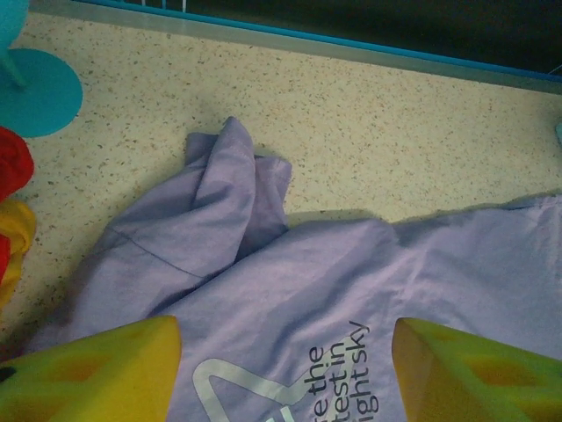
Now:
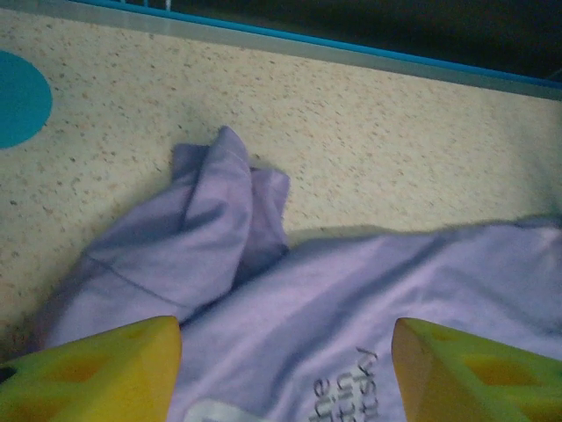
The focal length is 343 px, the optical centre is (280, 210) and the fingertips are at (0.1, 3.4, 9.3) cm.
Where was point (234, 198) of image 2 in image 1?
[239, 181]
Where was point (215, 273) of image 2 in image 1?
[221, 247]
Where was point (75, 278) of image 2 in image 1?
[101, 248]
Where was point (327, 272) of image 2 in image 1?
[323, 250]
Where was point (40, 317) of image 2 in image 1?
[73, 280]
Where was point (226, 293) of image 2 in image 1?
[230, 264]
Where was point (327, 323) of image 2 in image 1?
[322, 296]
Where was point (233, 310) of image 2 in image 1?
[235, 281]
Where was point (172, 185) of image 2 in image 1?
[185, 169]
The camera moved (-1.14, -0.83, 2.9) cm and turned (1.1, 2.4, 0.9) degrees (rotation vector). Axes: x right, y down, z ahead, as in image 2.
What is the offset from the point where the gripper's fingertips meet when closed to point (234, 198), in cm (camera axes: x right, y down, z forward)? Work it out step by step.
Match in image 1: (239, 181)
Lens distortion: small
With the camera's turn undone = (239, 181) rotated by (-1.1, -2.4, -0.9) degrees = (224, 188)
Disparity in x = 224 - 234 = -10 px
Pixels from centre = 224 - 280 = -56 px
Depth = (focal length · move right - pixels from centre · move ahead) / disparity = (343 · (-1.14) - (-56) · 2.9) / (-10) = (-391.02 - (-162.4)) / (-10) = -228.62 / (-10) = 22.9 cm
Right of the camera = (x - centre x) · depth / focal length = (234 - 280) · 22.9 / 343 = -3.1 cm
Down from the camera = (y - centre y) · depth / focal length = (198 - 210) · 22.9 / 343 = -0.8 cm
Offset = (right, down, depth) - fingertips = (-3.1, -0.8, 22.9) - (0.1, 3.4, 9.3) = (-3.2, -4.2, 13.6) cm
Between the fingers? no
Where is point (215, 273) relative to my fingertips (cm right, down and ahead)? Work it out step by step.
Match in image 1: (221, 247)
Lens distortion: small
With the camera's turn undone = (221, 247) rotated by (-1.1, -2.4, -0.9) degrees = (207, 255)
Disparity in y = 255 - 273 = -18 px
Pixels from centre = 255 - 210 = 45 px
Depth = (focal length · move down - pixels from centre · move ahead) / disparity = (343 · (-0.83) - 45 · 2.9) / (-18) = (-284.69 - 130.5) / (-18) = -415.19 / (-18) = 23.1 cm
Right of the camera = (x - centre x) · depth / focal length = (215 - 280) · 23.1 / 343 = -4.4 cm
Down from the camera = (y - centre y) · depth / focal length = (273 - 210) · 23.1 / 343 = 4.2 cm
Offset = (right, down, depth) - fingertips = (-4.4, 4.2, 23.1) - (0.1, 3.4, 9.3) = (-4.5, 0.8, 13.8) cm
Between the fingers? no
